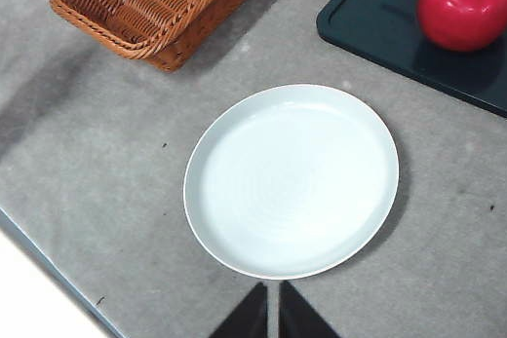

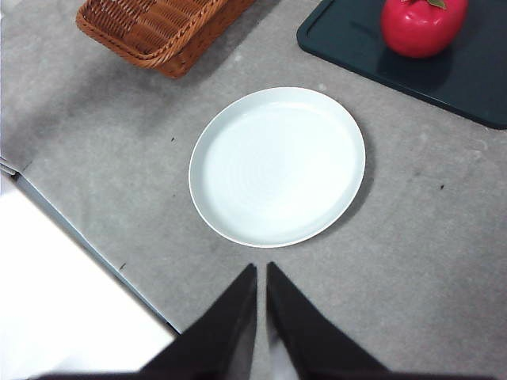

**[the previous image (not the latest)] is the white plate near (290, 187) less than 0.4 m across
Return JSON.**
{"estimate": true}

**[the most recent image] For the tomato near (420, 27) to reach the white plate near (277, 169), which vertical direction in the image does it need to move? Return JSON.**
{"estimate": "down"}

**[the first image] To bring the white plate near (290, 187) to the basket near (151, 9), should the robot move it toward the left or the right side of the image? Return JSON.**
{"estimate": "left"}

